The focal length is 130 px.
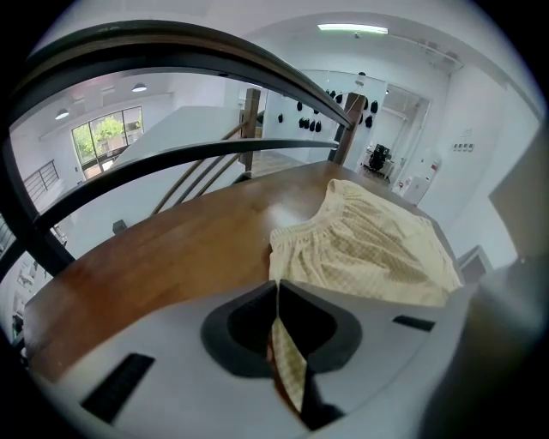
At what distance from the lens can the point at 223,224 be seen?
6.04 inches

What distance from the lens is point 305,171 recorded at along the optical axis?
359 millimetres

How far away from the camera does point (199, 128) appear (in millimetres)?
1196

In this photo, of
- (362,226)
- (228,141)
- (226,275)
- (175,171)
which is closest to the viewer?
(226,275)

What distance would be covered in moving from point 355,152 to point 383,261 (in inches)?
121.08

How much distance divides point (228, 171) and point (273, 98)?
256.4cm

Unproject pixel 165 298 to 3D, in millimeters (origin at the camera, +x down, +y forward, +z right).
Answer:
(68, 79, -93)

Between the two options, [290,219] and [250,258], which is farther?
[290,219]

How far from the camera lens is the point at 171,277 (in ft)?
0.308

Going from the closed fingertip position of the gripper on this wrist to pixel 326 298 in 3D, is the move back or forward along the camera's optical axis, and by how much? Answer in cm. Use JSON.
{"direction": "back", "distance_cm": 4.1}

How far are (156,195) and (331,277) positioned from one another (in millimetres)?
1842

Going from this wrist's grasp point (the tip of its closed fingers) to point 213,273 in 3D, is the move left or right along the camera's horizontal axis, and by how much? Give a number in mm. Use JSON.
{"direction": "left", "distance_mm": 65}

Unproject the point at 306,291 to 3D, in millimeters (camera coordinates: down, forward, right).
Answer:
(50, 80, 21)

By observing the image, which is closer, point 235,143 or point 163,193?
point 235,143

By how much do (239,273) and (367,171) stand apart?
5.778 meters

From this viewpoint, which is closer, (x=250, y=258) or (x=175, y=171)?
(x=250, y=258)

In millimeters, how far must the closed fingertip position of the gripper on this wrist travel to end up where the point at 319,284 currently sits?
40

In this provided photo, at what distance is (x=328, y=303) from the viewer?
0.210 ft

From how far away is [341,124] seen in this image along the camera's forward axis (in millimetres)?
707

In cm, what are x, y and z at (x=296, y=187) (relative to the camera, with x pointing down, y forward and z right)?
(-6.6, 26.5, 4.4)

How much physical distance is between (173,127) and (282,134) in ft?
9.323

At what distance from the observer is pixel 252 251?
0.436 ft

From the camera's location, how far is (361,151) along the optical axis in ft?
7.328

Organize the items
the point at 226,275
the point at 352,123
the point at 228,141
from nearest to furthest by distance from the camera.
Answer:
1. the point at 226,275
2. the point at 228,141
3. the point at 352,123

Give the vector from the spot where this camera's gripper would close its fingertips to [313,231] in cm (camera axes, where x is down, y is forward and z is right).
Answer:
(-3.8, 4.7, 4.0)

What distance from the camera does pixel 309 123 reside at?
2624 millimetres

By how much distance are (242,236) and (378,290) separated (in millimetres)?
162
